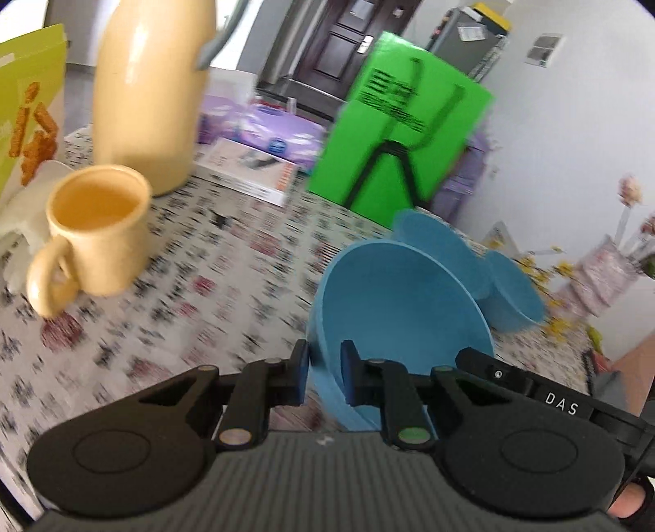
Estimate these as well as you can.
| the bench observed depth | No bench in this image |
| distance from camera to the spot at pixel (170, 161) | 29.8 centimetres |
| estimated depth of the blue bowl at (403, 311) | 23.0 centimetres |
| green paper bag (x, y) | (403, 139) |
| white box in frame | True |
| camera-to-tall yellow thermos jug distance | 22.1 centimetres |
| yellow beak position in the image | No yellow beak in view |
